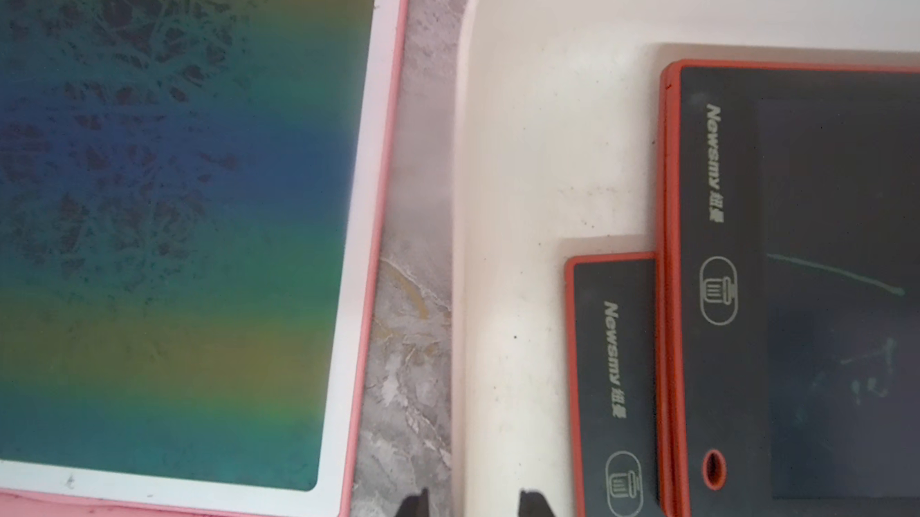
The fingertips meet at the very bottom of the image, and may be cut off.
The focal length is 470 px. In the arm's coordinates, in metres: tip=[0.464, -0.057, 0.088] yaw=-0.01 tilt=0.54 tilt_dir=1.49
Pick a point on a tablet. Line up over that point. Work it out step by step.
Tablet: pixel (906, 234)
Spot straight below the gripper: (466, 422)
Error right in the image ≈ 0.145 m
Error up in the image ≈ 0.059 m
Image right, in the arm's axes = (cos(yaw), sin(yaw)) = (cos(-0.01), sin(-0.01)) = (1.000, -0.010)
Image up, in the arm's axes = (-sin(yaw), cos(yaw)) = (0.010, 1.000)
Move = error right * image right + error up * image up = 0.145 * (1.000, -0.010) + 0.059 * (0.010, 1.000) = (0.146, 0.058) m
New position = tip + move = (0.464, -0.057) + (0.146, 0.058) = (0.610, 0.001) m
Length of the move = sqrt(0.146^2 + 0.058^2) = 0.157 m
Lined up already (within 0.02 m)? 0.157 >= 0.02, so no
